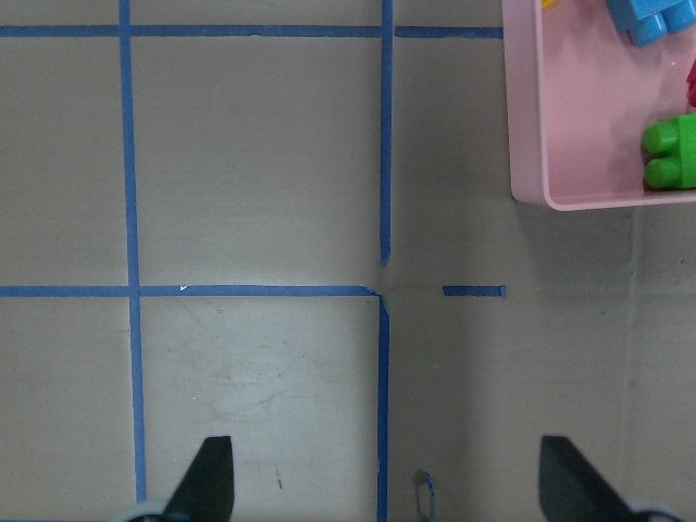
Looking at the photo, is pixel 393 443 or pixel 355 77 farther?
pixel 393 443

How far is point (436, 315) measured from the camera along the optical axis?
19.14 inches

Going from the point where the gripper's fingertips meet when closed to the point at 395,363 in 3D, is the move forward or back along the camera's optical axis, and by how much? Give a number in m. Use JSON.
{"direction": "forward", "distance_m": 0.330}

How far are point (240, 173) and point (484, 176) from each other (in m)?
0.23

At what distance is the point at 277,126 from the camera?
469mm

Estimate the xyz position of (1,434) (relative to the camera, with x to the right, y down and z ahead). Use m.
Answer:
(-0.345, 0.169, 0.495)

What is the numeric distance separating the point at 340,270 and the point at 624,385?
0.30 m

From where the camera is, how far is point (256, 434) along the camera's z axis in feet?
1.63

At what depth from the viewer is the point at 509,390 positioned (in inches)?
19.41

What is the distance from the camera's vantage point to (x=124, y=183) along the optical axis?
1.552 ft

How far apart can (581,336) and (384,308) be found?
0.632ft

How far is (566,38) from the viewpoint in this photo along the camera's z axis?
0.46 metres

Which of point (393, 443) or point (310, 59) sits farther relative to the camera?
point (393, 443)

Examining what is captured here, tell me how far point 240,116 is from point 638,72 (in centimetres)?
36.9

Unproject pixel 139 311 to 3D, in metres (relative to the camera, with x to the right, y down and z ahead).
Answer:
(-0.203, 0.047, 0.485)

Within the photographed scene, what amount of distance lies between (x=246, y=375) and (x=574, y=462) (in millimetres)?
401

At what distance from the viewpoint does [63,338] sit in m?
0.49

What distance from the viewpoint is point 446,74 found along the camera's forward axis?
18.33 inches

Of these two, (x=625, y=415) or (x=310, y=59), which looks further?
(x=625, y=415)

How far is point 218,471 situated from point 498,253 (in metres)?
0.40

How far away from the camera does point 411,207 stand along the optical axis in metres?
0.48

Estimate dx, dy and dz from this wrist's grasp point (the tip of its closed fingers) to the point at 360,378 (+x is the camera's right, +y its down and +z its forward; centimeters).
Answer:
(-0.3, 5.6, 33.1)

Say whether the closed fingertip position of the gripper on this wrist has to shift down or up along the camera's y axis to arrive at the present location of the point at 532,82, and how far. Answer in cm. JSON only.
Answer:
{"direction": "up", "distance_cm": 19.9}

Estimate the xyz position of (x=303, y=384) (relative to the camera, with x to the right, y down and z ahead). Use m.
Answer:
(-0.046, 0.118, 0.492)

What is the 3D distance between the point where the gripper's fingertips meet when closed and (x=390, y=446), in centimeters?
36.0
